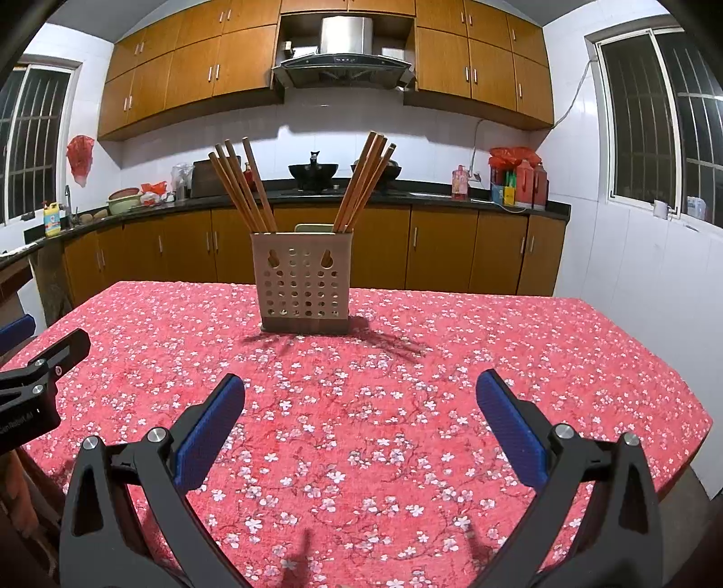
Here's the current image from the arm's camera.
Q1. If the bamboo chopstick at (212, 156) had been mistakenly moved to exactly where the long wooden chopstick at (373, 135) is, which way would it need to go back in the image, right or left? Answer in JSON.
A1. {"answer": "left"}

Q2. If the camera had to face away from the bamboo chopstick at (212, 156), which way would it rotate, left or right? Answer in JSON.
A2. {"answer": "right"}

